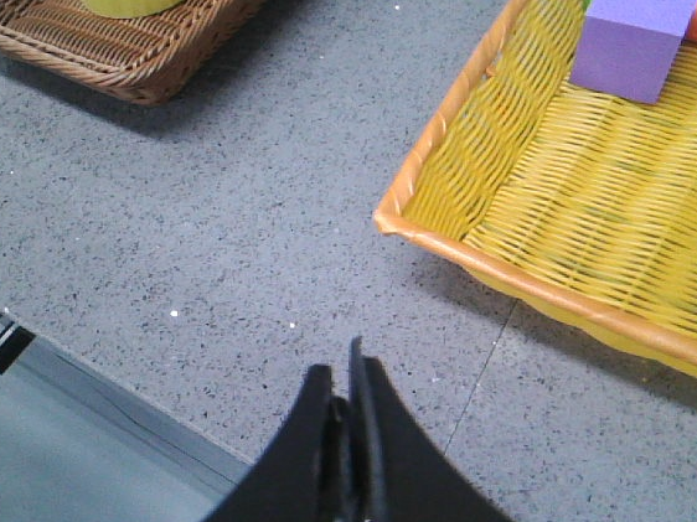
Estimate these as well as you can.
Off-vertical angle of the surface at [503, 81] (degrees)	38°
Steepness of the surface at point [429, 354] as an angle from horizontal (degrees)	0°
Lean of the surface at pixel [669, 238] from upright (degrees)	86°
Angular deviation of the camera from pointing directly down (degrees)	32°
